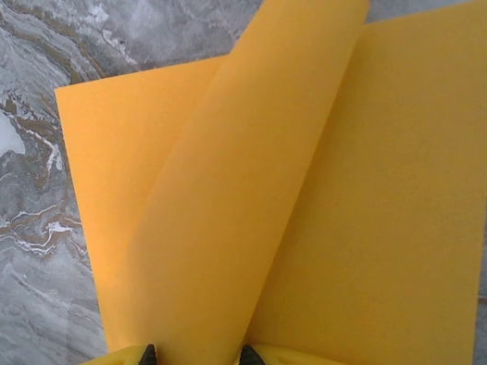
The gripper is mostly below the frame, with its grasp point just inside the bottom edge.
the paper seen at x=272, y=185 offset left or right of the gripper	0.6 inches right
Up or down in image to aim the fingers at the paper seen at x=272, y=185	up
